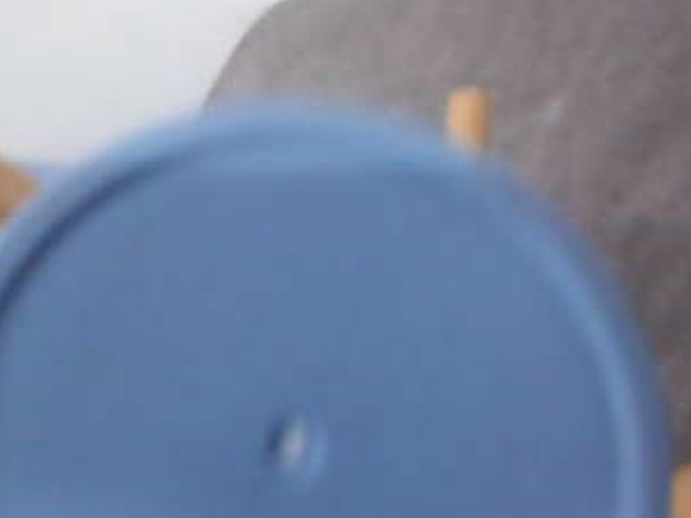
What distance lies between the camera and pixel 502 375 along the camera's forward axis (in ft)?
0.280

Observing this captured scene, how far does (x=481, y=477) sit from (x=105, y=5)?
0.930 meters

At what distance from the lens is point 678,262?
421mm

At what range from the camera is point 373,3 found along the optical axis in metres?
0.810

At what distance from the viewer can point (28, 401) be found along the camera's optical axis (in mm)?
83

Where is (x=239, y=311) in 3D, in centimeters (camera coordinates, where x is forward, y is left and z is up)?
(8.5, 0.9, -0.4)

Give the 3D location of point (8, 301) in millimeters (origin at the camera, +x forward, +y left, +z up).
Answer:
(83, 27, -3)

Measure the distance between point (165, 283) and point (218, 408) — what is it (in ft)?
0.036

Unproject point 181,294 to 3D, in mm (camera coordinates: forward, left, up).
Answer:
(85, 13, -3)

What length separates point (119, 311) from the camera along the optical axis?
0.276 ft

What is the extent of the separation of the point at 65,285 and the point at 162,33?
92.6 cm

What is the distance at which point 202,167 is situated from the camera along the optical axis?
0.277ft

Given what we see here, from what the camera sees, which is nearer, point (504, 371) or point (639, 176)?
point (504, 371)

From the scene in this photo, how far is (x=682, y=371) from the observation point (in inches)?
15.32

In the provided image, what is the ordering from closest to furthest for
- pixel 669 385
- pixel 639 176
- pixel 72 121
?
1. pixel 669 385
2. pixel 639 176
3. pixel 72 121

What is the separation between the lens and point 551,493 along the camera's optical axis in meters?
0.085

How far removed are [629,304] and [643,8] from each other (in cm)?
18.0

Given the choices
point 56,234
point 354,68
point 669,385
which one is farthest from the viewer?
point 354,68

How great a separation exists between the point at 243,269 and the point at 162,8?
901 millimetres

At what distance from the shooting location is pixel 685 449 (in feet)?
1.212

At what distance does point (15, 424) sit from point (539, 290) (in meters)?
0.044

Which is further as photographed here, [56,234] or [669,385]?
[669,385]
